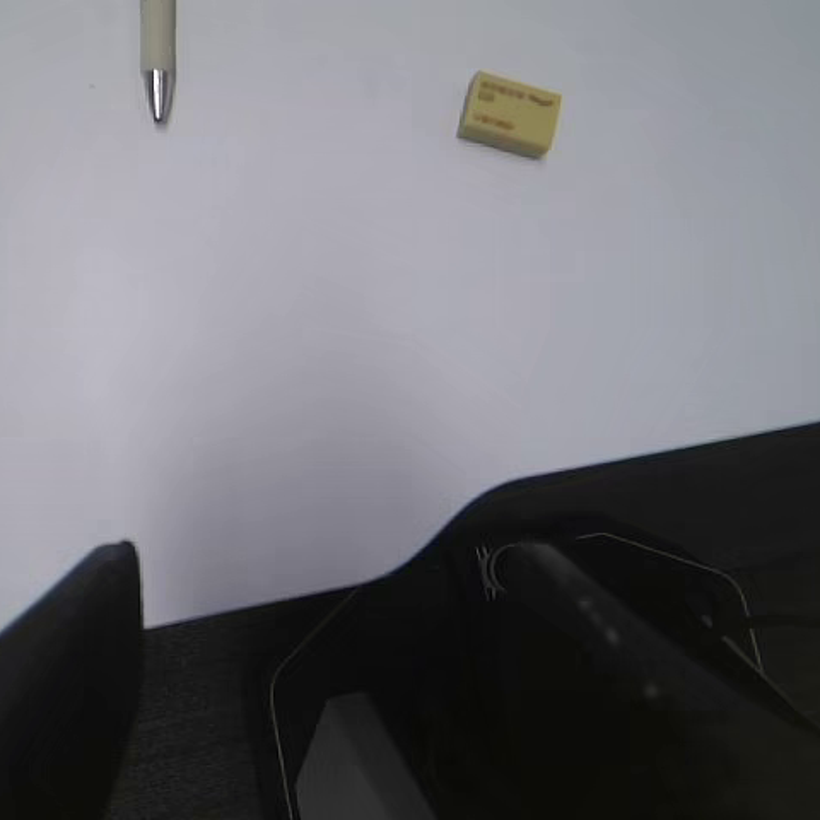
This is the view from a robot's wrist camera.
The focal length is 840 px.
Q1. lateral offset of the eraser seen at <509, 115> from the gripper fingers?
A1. Laterally, the eraser seen at <509, 115> lies away from the gripper tips by 6.9 cm right.

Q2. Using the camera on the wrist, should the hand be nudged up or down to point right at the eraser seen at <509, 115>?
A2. Judging by the wrist camera, the tool tip reaches alignment with the eraser seen at <509, 115> by moving up.

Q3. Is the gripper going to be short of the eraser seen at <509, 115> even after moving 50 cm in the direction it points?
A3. no

